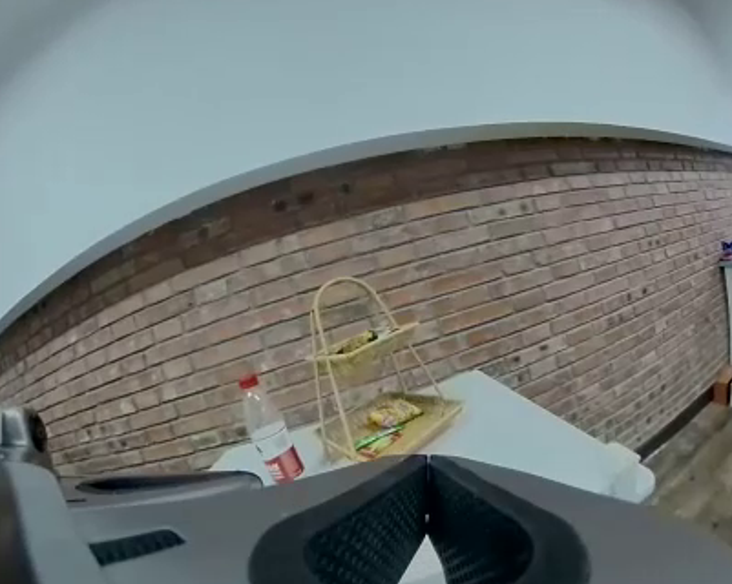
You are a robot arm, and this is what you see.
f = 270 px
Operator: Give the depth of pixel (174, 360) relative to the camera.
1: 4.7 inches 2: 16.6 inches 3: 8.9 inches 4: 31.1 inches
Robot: 4
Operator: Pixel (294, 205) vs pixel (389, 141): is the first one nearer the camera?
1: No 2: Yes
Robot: 1
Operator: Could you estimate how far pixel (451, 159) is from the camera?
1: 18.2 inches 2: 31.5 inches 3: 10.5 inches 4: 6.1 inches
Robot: 2
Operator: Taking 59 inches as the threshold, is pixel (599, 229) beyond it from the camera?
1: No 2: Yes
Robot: 1
